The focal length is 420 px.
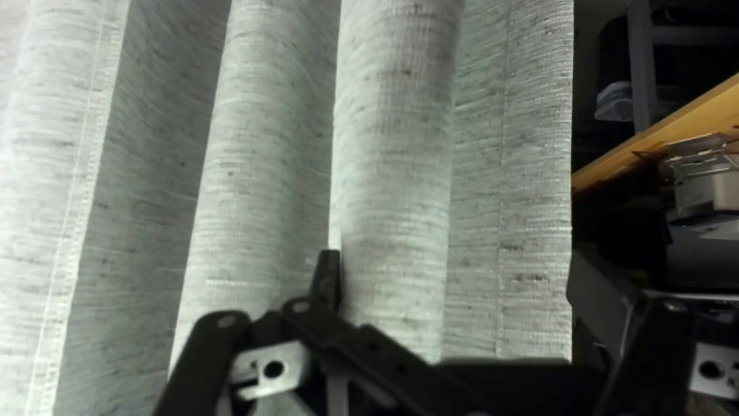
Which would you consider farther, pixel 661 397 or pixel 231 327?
pixel 231 327

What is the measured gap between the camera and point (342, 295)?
0.157 meters

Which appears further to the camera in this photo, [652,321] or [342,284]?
[342,284]

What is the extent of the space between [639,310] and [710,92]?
2.022m

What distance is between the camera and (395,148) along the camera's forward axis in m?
0.164

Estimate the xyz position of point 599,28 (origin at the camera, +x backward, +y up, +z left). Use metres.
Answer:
(-2.172, 0.926, -1.169)

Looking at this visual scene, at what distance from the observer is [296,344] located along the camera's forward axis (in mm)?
110

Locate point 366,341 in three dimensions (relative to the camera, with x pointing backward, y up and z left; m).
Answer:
(-0.094, -0.029, 0.001)

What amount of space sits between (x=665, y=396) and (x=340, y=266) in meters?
0.101

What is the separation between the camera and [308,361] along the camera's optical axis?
0.114 meters

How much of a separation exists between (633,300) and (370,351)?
0.273 ft

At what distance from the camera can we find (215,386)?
86mm

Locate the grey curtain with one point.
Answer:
[393, 173]

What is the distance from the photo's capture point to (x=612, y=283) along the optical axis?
13.0cm

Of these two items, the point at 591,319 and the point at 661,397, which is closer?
the point at 661,397

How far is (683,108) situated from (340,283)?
213.8cm

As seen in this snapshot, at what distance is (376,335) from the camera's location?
96 millimetres

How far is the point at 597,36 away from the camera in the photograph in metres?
2.206
